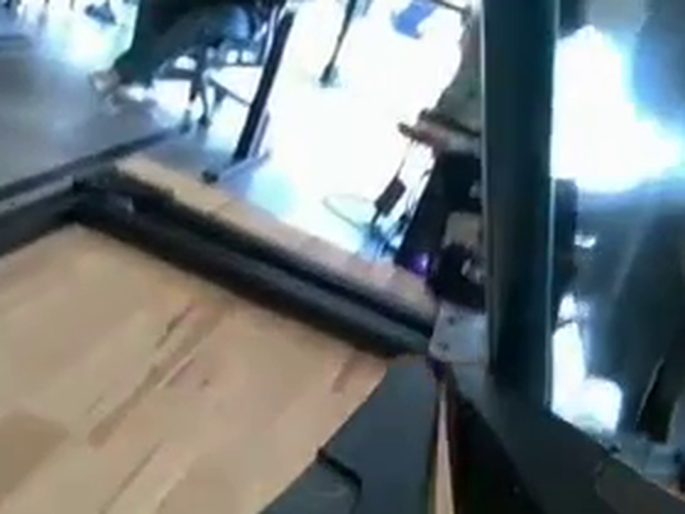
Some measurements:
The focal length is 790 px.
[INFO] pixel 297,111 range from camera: 3713 mm.
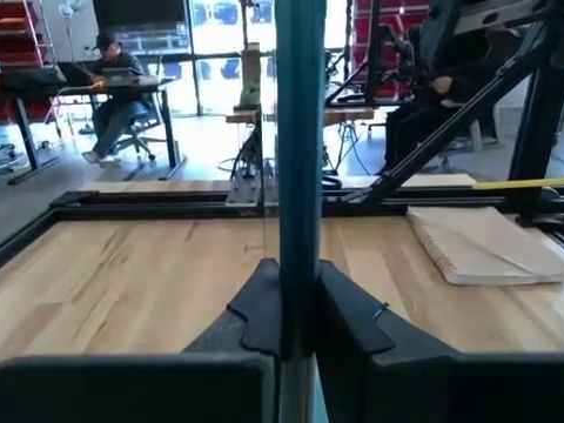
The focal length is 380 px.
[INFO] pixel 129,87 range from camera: 3246 mm.
